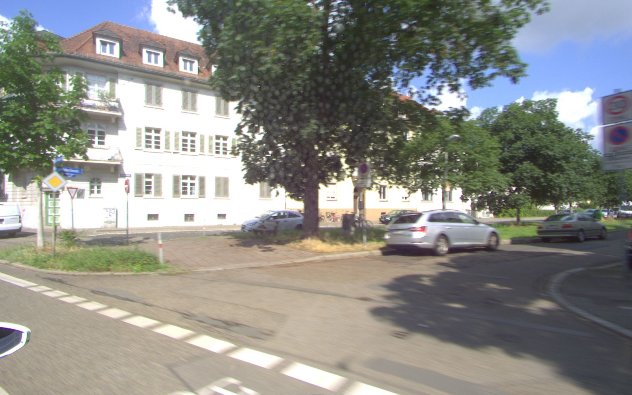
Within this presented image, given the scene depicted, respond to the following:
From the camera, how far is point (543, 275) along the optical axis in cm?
748

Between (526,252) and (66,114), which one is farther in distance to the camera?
(526,252)

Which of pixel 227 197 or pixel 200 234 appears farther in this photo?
pixel 227 197

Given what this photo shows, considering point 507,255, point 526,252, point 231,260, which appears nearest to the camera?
point 231,260

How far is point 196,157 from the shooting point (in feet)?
84.6

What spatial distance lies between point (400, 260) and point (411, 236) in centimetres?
114

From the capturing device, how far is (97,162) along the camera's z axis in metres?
22.5

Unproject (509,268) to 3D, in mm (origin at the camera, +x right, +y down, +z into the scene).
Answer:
(4842, 1564, 8126)

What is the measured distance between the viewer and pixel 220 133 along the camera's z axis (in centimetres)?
2680

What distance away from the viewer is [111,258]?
813 cm

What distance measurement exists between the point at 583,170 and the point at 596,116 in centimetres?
2577

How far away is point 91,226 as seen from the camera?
2236cm

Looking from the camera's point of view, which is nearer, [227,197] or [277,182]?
[277,182]

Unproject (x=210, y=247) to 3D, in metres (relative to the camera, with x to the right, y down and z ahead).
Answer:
(-3.83, 1.54, 11.72)

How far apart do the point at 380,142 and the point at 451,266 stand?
6.56m

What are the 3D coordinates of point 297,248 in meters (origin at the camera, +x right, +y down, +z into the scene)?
(-0.67, 1.52, 11.43)

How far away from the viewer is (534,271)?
7733 millimetres

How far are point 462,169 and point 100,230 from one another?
22.2m

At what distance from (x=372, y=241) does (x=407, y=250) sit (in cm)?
180

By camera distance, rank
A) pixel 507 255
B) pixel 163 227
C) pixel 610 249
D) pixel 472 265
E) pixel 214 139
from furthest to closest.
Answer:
pixel 214 139 > pixel 163 227 > pixel 610 249 > pixel 507 255 > pixel 472 265

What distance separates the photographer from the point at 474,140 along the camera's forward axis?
17.8m

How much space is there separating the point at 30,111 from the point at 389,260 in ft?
37.6

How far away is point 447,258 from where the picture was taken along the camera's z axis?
9.59 m
